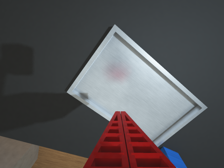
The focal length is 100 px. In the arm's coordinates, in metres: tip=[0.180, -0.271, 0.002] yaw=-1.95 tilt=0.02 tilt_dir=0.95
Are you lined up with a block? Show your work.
Block: at (173, 157)
Going straight down, the gripper lands at: (117, 90)
Error right in the image ≈ 0.121 m
Error up in the image ≈ -0.142 m
Image right, in the arm's axes = (cos(yaw), sin(yaw)) = (cos(-1.95), sin(-1.95)) = (-0.370, -0.929)
Image up, in the arm's axes = (-sin(yaw), cos(yaw)) = (0.929, -0.370)
Move = error right × image right + error up × image up = 0.121 × (-0.370, -0.929) + (-0.142) × (0.929, -0.370) = (-0.177, -0.060) m
Target = tip + move = (0.180, -0.271) + (-0.177, -0.060) = (0.003, -0.331) m
Length of the move = √((-0.177)² + (-0.060)²) = 0.187 m
Lined up (within 0.02 m)? 0.187 ≥ 0.02, so no
